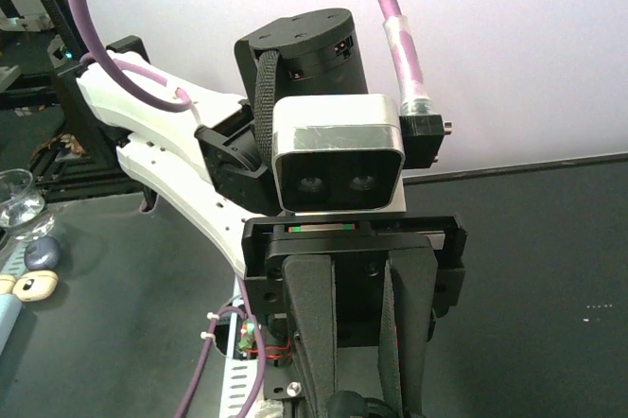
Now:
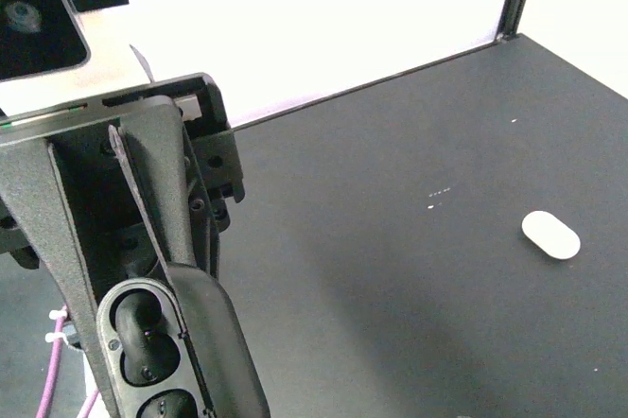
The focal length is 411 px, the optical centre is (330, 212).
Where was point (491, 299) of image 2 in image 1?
out of view
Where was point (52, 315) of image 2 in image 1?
[209, 315]
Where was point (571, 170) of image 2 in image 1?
out of view
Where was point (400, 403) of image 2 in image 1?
out of view
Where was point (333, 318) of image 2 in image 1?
[457, 406]
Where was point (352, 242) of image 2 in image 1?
[491, 332]
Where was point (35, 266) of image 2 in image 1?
[267, 319]
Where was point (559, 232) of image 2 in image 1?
out of view
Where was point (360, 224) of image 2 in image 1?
[503, 316]
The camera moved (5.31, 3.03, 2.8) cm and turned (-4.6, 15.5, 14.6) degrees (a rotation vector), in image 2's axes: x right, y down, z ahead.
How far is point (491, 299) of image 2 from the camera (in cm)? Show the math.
Match in image 1: out of view, so can't triangulate
Depth by eye: about 45.0 cm
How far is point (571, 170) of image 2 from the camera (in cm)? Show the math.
Match in image 1: out of view, so can't triangulate
Depth by eye: about 56.3 cm
